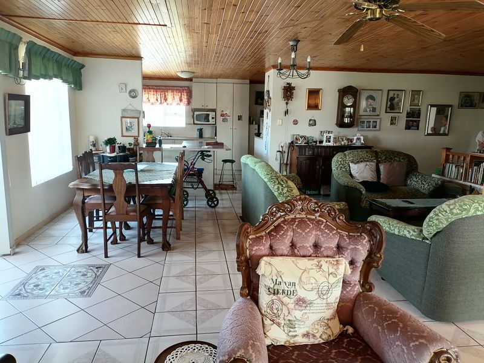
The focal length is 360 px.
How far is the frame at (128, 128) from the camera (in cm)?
646.4
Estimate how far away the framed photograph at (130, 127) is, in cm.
646.4
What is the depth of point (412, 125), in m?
8.035
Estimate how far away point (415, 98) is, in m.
7.935
